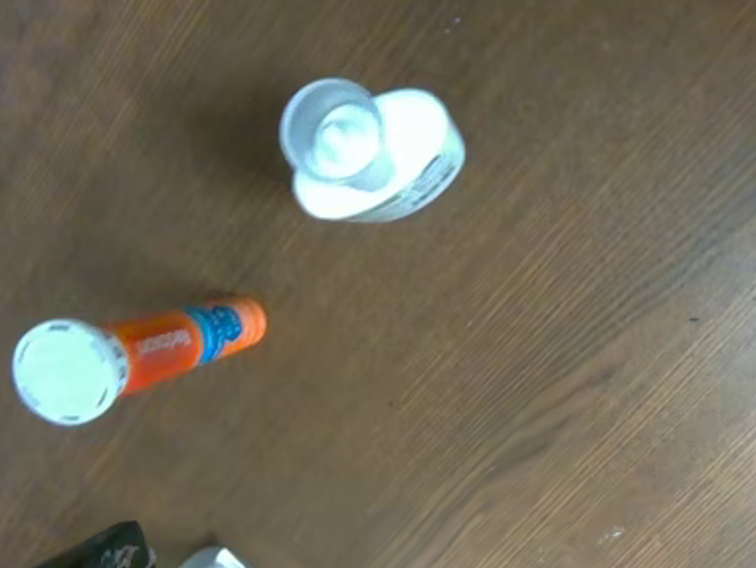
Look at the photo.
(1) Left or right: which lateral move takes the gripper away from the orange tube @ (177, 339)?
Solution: right
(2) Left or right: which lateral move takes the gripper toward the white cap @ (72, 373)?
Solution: left
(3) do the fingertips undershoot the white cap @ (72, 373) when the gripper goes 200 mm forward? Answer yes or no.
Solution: no
